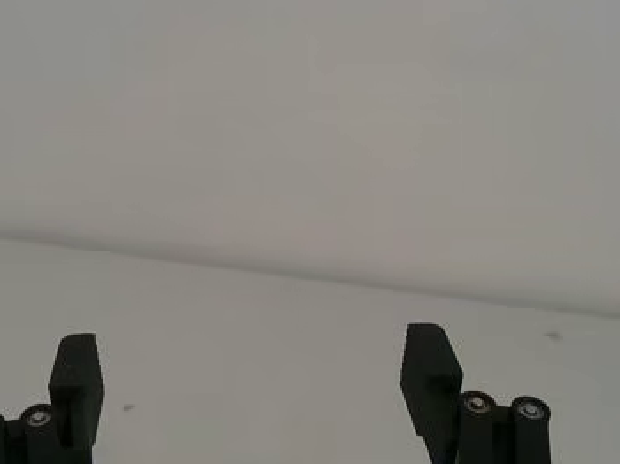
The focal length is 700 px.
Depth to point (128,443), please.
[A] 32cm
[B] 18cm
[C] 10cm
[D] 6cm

A

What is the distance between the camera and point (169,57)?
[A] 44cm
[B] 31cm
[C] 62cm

A

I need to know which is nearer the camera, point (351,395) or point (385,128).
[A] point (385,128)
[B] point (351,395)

B

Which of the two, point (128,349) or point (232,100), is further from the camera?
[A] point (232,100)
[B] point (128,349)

A

